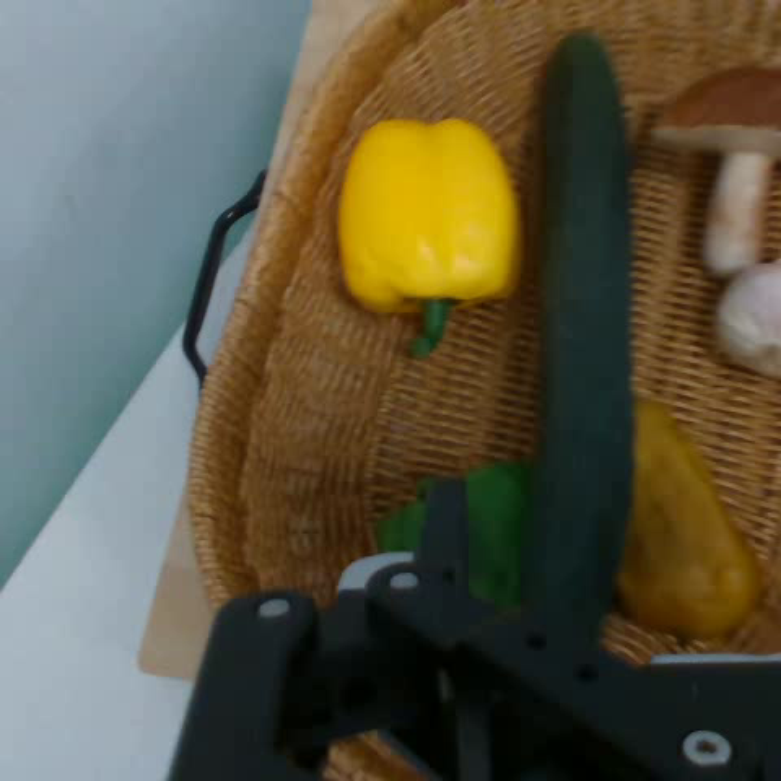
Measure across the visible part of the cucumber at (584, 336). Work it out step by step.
Real size ≈ 3.2 cm
Endpoints: (542, 335), (628, 338)
Size in the image = √((628 − 542)² + (338 − 335)²) = 86 px
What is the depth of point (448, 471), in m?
0.42
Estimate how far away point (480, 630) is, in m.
0.12
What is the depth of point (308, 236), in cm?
40.9
